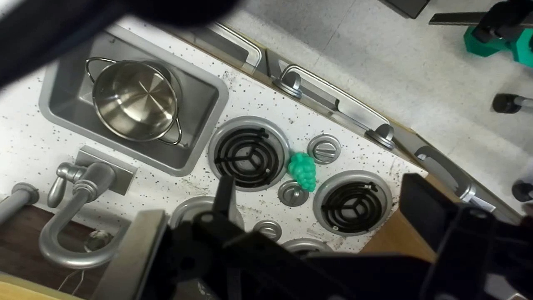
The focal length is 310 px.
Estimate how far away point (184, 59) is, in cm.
45.7
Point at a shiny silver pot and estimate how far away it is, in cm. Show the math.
Pixel: (135, 100)
Endpoints: (92, 97), (178, 103)
Apparent span = √((178 - 92)² + (103 - 97)²) = 86 px
Physical span ≈ 13.4 cm
Distance from the camera = focal length × physical span / apparent span = 310 × 13.4 / 86 = 48.3 cm
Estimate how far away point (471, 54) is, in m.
1.014
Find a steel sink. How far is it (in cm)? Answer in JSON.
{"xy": [200, 104], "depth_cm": 48.6}
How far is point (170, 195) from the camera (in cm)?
54.4
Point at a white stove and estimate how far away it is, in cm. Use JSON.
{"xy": [254, 206], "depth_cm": 55.2}
